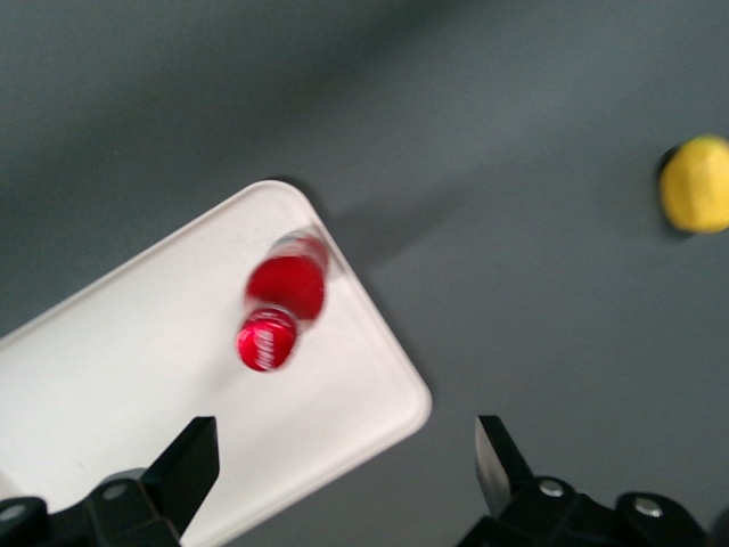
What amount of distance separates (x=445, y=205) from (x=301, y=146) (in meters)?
0.13

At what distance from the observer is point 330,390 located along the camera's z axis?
0.40m

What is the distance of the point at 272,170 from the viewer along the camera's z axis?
35.5cm

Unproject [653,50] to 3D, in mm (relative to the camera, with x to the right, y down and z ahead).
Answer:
(238, -188, 366)

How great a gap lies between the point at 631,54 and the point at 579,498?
0.40 metres

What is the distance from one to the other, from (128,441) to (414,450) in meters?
0.26

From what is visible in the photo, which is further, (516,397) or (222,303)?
(516,397)

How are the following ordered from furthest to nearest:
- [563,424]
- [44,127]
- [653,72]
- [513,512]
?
[563,424] > [653,72] > [44,127] > [513,512]

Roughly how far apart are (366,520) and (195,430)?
374 millimetres

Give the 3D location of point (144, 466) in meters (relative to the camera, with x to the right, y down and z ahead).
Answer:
(-0.208, 0.177, 0.400)

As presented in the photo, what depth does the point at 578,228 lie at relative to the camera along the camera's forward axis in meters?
0.39

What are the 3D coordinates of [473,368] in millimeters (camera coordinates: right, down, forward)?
(97, 89, 413)

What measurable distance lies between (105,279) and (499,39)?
37.6 centimetres

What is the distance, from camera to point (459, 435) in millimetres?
428

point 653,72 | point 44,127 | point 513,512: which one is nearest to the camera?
point 513,512

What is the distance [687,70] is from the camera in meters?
0.37

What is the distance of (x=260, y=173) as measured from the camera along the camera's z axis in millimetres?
355

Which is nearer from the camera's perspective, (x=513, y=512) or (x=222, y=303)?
(x=513, y=512)

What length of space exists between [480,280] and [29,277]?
0.38m

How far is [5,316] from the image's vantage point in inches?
14.11

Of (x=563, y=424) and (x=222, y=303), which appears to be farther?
(x=563, y=424)

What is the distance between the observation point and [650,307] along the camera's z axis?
419 millimetres

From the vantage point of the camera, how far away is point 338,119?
0.35 meters
